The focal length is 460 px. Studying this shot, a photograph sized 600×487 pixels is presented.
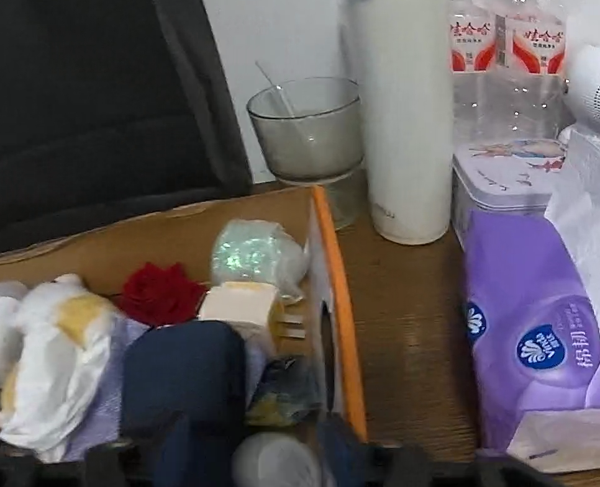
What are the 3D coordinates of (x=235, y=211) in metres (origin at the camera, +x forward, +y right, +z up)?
(0.302, -0.042, 0.022)

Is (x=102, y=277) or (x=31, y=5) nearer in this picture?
(x=31, y=5)

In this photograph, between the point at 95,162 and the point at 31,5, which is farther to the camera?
the point at 95,162

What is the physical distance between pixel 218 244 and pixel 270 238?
3.4 centimetres

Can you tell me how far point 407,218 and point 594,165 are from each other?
15.4 centimetres

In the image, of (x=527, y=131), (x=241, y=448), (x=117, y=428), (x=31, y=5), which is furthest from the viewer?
(x=527, y=131)

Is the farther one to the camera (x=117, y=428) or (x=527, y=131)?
(x=527, y=131)

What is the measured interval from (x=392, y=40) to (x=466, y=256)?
5.26 inches

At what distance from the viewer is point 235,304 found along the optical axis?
263mm

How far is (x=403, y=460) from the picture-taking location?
0.273ft

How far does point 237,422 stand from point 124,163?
0.707 feet

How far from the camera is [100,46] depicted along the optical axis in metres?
0.27

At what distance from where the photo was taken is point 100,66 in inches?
11.02

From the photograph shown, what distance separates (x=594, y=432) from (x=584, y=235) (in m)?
0.10

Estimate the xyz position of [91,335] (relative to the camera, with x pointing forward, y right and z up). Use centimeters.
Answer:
(24.3, -12.0, -5.1)

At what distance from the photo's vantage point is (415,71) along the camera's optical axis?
0.870 ft

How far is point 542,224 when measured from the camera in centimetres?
23.1

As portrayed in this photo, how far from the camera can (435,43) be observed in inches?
10.05

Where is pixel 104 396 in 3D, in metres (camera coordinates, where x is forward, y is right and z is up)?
(0.232, -0.109, -0.084)

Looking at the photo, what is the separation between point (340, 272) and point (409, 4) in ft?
0.52

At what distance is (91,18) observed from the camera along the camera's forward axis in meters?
0.26

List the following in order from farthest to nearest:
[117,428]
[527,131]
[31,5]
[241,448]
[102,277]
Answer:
[527,131], [102,277], [31,5], [117,428], [241,448]

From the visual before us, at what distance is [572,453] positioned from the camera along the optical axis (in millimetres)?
177
